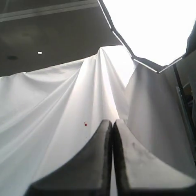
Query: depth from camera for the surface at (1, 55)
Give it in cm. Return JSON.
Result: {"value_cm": 362.4}
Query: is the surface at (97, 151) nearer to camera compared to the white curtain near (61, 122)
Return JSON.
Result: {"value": true}
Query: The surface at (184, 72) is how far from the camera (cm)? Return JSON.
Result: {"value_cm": 327.9}
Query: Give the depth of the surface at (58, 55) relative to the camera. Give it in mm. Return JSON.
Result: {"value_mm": 3575}
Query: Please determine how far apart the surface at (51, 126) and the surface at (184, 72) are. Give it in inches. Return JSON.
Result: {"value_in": 112.5}
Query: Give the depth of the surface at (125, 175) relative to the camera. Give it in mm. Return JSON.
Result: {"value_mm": 63}
